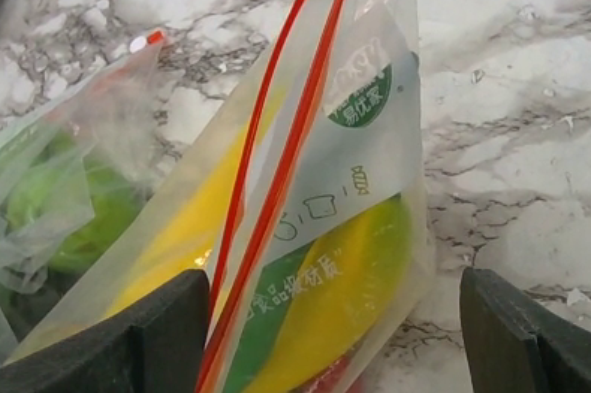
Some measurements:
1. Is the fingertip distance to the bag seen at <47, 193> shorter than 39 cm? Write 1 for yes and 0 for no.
1
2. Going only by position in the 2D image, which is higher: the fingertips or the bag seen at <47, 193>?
the bag seen at <47, 193>
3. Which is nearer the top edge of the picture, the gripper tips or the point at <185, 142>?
the point at <185, 142>
